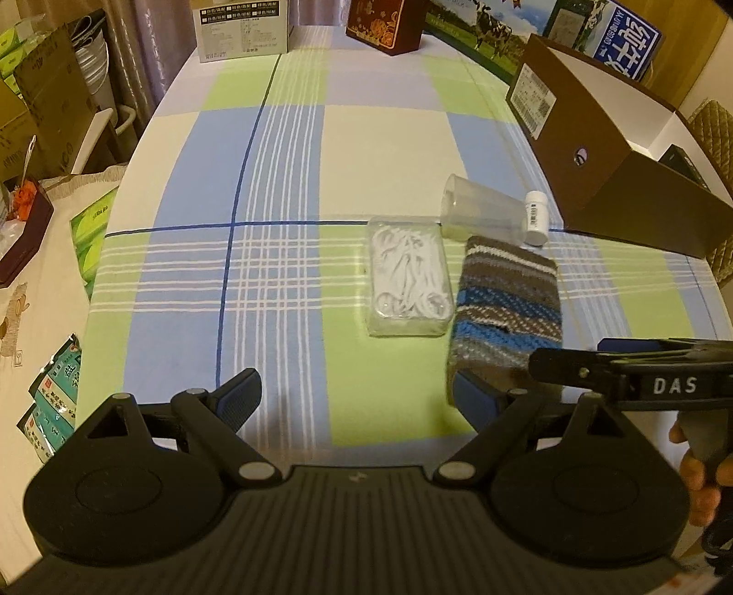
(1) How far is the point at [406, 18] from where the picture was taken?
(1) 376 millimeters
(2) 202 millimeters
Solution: 1
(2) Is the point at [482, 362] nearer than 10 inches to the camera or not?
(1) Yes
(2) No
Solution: 1
